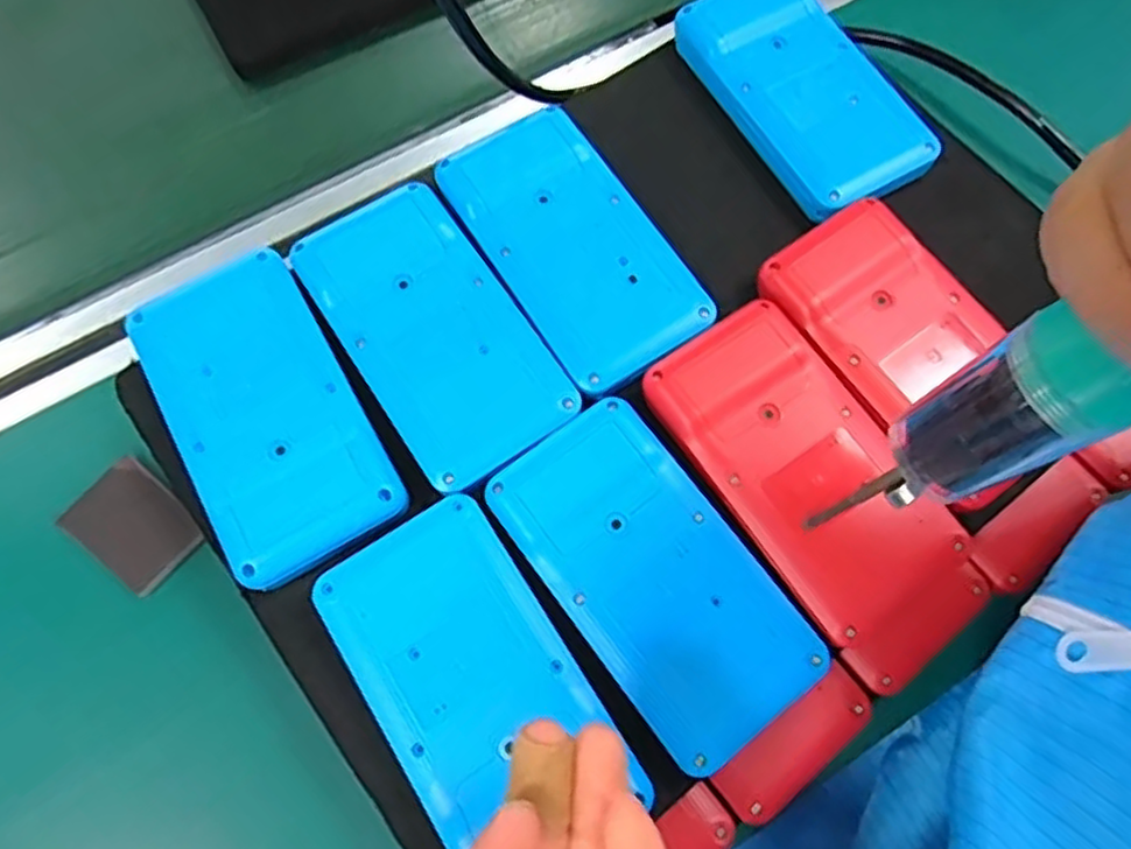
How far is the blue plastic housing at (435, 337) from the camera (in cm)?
29.1
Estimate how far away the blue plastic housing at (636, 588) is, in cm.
26.2
